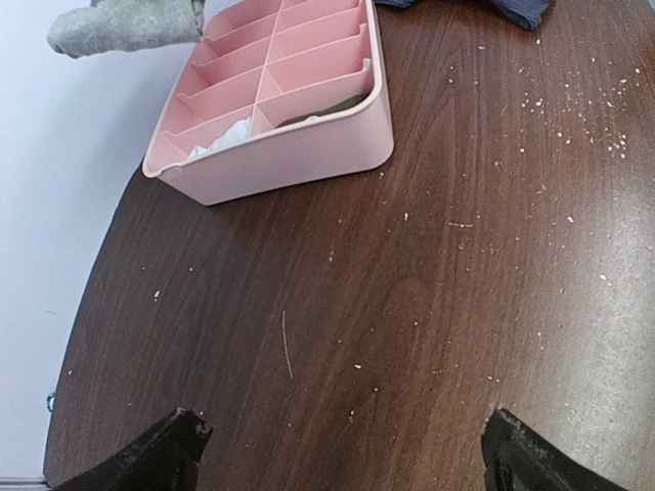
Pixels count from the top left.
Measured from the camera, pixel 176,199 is 0.385 m away.
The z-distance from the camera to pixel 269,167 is 0.284 m.
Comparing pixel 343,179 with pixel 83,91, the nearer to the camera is pixel 343,179.
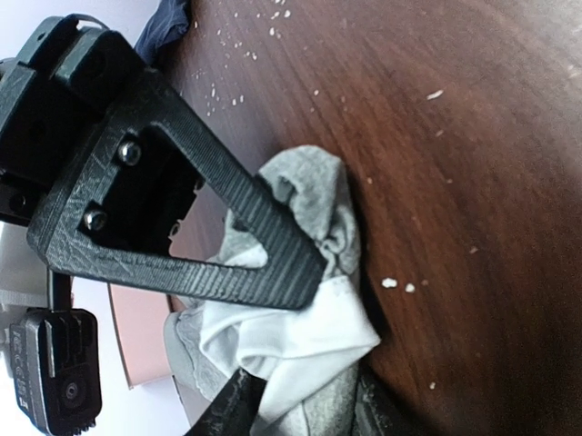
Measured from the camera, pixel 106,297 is 0.538 m away.
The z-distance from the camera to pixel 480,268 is 0.060 m.
